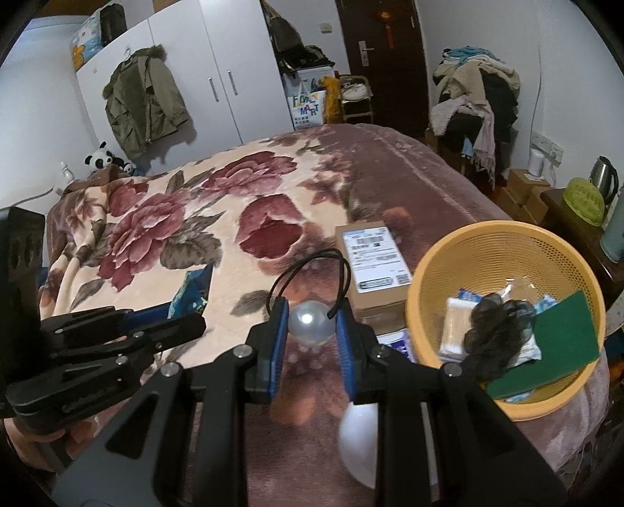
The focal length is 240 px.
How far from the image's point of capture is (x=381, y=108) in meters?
1.987

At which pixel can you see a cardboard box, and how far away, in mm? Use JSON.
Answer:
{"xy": [374, 265], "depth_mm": 319}

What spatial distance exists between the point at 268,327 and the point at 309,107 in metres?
1.751

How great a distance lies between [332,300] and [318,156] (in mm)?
575

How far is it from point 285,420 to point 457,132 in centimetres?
161.1

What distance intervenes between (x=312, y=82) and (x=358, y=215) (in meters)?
1.497

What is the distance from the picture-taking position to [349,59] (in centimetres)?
164.6

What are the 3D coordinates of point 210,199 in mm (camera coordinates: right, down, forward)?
(-329, -164, 746)

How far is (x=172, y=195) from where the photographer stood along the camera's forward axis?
929 millimetres

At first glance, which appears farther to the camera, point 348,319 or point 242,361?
point 348,319

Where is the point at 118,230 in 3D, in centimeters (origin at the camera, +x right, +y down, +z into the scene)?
(-84.0, -7.9, 81.8)

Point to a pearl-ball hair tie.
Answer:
(311, 326)

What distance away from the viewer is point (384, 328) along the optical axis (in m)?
0.298

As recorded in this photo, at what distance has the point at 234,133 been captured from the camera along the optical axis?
1.541 meters

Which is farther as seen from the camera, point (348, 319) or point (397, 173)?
point (397, 173)

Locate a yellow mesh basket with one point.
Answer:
[488, 230]

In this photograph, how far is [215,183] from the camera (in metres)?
0.902

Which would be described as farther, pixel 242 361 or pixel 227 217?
pixel 227 217

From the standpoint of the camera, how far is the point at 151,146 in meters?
1.439

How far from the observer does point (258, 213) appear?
23.86 inches
